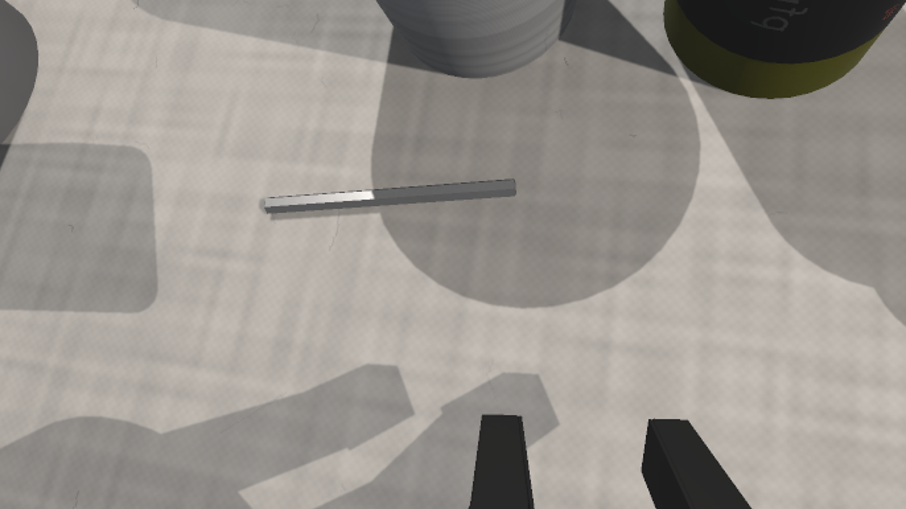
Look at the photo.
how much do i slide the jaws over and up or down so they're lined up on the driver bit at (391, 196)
4.0 centimetres left, 2.8 centimetres up

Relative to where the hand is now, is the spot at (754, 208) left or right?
right

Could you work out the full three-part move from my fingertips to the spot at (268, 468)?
6.7 centimetres left, 3.0 centimetres down, 2.9 centimetres forward

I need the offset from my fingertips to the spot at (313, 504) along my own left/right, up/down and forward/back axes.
5.5 centimetres left, 3.5 centimetres down, 2.3 centimetres forward

